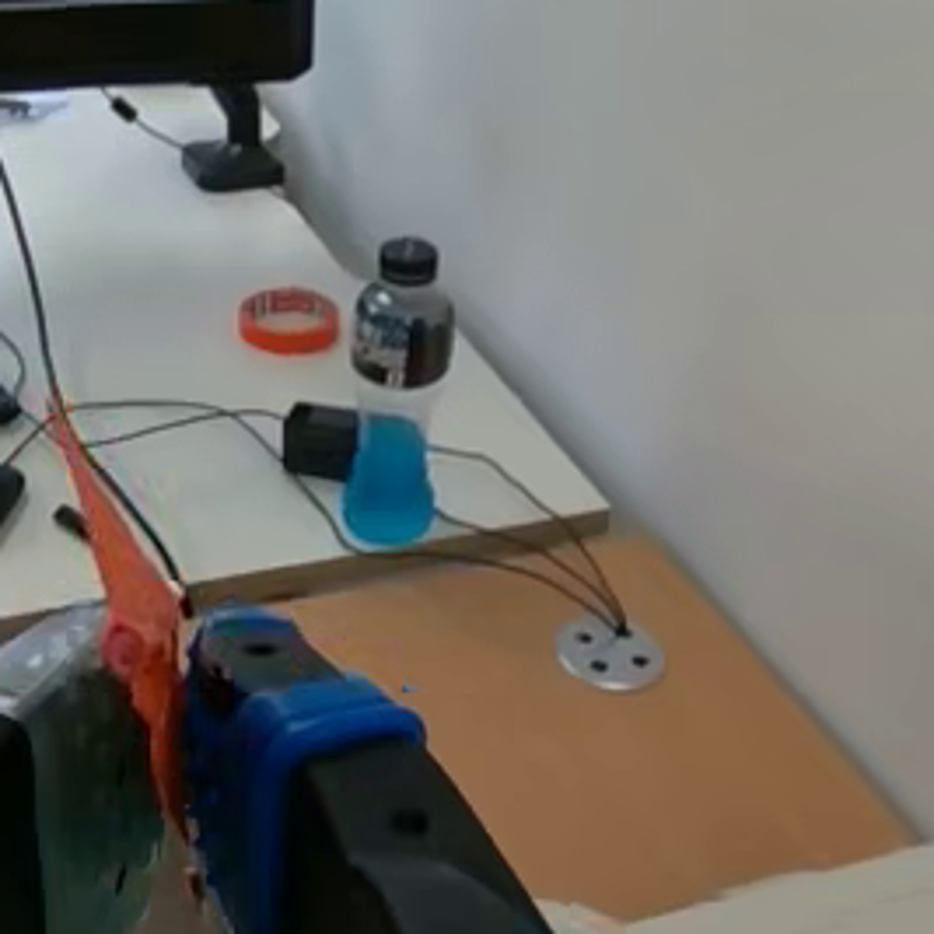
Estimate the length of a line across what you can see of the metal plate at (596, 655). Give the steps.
Physical span ≈ 7.2 cm
Edge pixels: (557, 655), (662, 655)
Span in the image = 662 - 557 = 105 px
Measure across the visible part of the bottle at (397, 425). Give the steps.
Physical span ≈ 22.4 cm
Edge pixels: (391, 545), (409, 237)
Span in the image = sqrt((409 - 391)^2 + (545 - 237)^2) = 309 px
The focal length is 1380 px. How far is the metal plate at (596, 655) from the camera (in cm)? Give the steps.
Distance = focal length * physical span / span in the image = 1380 * 7.2 / 105 = 94.6 cm
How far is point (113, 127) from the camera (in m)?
1.593
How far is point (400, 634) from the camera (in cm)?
94.5
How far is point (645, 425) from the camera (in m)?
1.025
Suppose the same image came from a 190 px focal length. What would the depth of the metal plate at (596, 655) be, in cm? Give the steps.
Distance = focal length * physical span / span in the image = 190 * 7.2 / 105 = 13.0 cm
